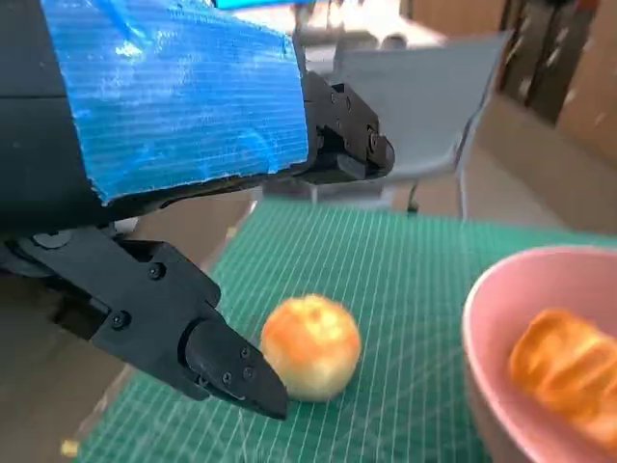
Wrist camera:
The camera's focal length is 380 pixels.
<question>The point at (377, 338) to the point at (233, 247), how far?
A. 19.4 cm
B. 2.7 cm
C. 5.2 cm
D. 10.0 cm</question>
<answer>A. 19.4 cm</answer>
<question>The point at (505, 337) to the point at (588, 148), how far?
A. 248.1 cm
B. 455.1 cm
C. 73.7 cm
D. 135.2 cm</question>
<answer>A. 248.1 cm</answer>
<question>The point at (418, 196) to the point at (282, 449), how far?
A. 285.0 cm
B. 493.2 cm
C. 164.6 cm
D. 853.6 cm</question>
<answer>C. 164.6 cm</answer>
